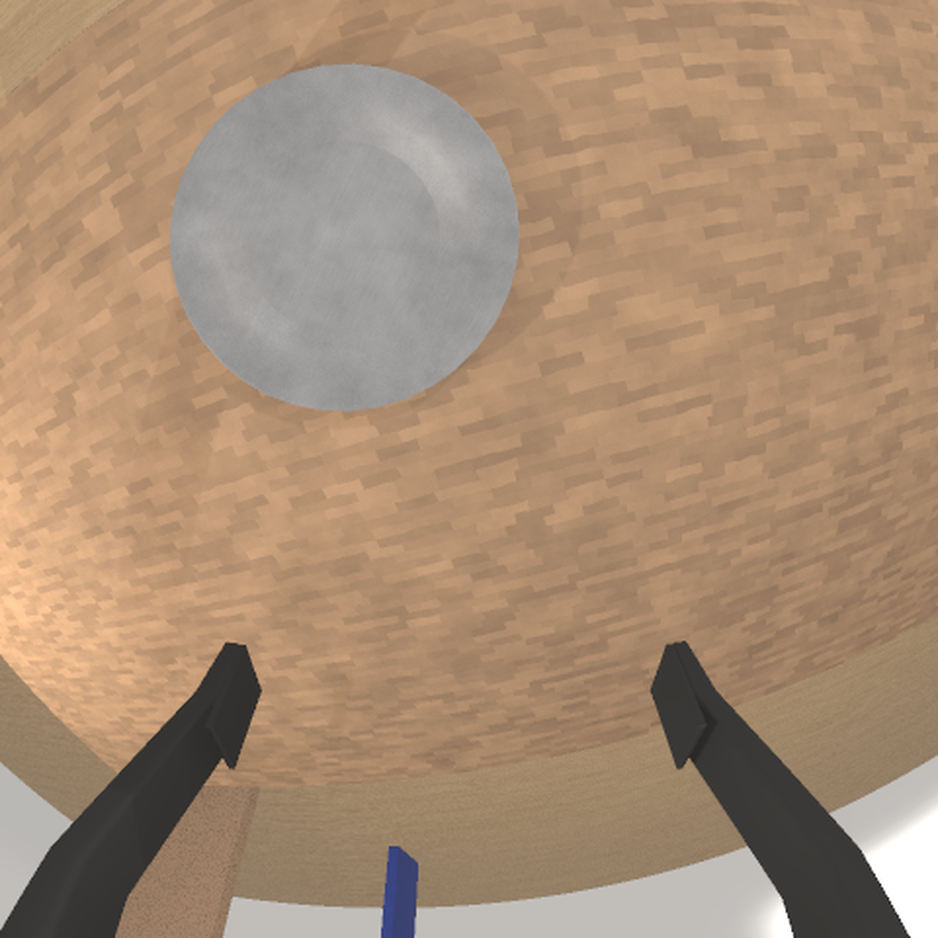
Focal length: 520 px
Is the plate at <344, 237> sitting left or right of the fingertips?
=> Left
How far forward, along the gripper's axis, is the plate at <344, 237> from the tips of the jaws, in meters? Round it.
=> 0.28 meters
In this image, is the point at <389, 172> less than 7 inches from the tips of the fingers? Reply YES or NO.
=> NO
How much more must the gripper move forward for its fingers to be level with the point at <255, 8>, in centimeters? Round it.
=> 28 centimeters
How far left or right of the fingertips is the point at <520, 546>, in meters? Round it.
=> 0.06 meters to the right
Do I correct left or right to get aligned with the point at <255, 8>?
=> Left
